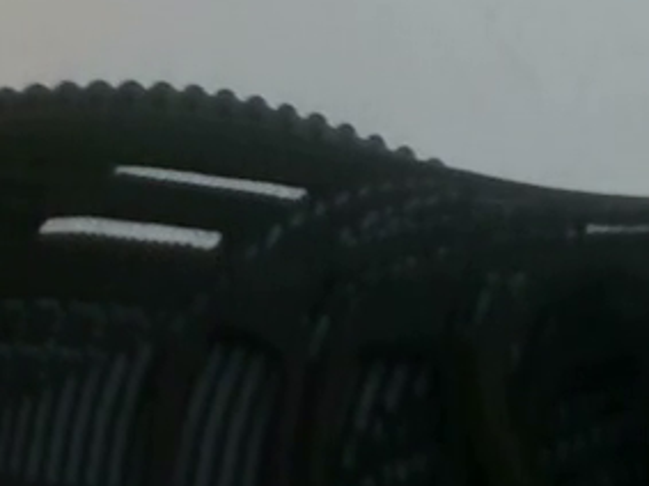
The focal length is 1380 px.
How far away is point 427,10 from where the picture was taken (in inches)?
9.91

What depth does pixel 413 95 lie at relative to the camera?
0.829 ft

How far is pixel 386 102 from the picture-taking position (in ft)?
0.831

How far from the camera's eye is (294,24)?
0.834ft

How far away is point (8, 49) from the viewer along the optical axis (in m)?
0.259

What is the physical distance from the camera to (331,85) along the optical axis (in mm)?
254

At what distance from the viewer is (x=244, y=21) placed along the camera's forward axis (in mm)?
255

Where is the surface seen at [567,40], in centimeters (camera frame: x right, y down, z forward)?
(4.2, -3.5, 25.0)

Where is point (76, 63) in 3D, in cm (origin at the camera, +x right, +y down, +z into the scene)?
(-4.6, -3.3, 25.8)

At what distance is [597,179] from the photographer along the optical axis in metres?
0.250

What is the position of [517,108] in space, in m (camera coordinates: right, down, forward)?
(0.034, -0.023, 0.251)

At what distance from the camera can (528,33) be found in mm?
250
